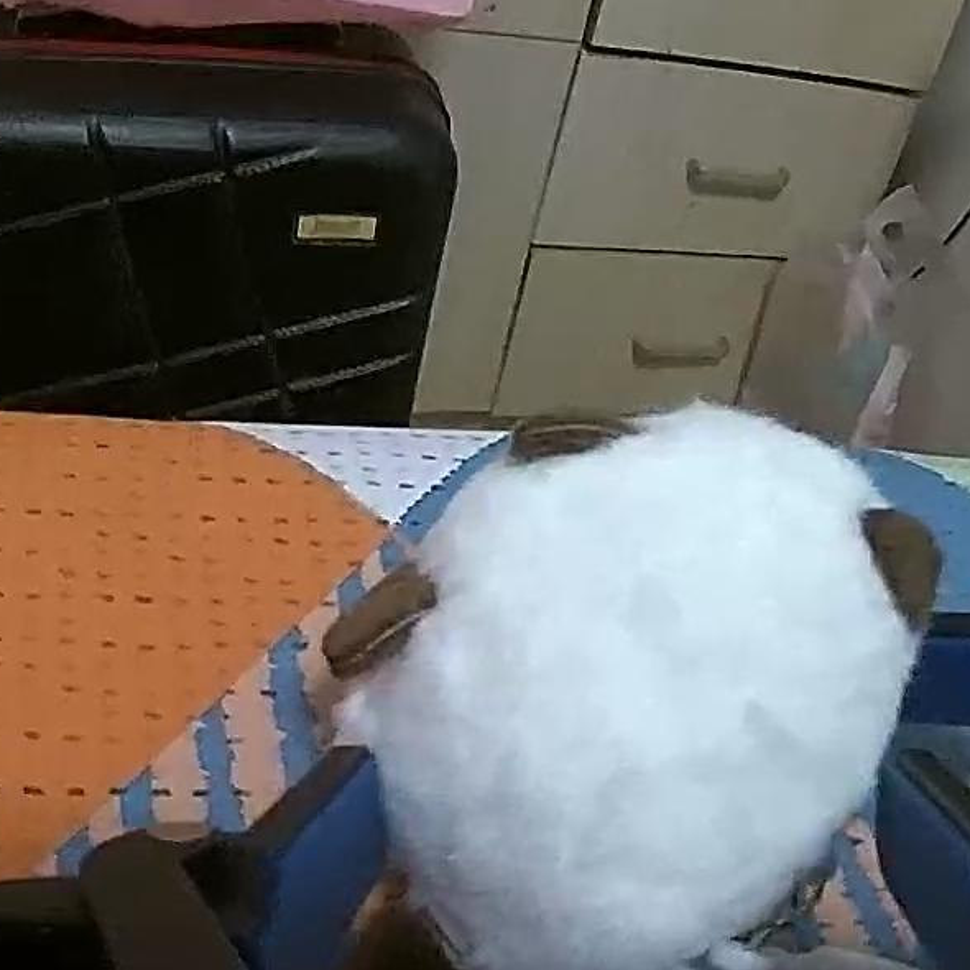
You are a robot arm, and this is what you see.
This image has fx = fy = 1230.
Which is at a greater distance from the camera, the round white plush toy at (642,689) or the black suitcase at (161,230)?
=> The black suitcase sits farther back.
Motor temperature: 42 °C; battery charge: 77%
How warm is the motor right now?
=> The motor is at 42 °C.
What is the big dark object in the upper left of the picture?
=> It looks like a black suitcase with a ribbed surface.
Can you estimate how wide the round white plush toy at (642,689) actually is (inches)?
=> Looks like 3 in.
How far is the round white plush toy at (642,689) from the black suitcase at (161,230) (inches)?
=> ~24 in
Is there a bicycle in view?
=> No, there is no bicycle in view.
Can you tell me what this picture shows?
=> A fluffy white object with brown tabs sits between blue gripper jaws over a colourful patterned surface, with a black suitcase and pale drawers behind it.
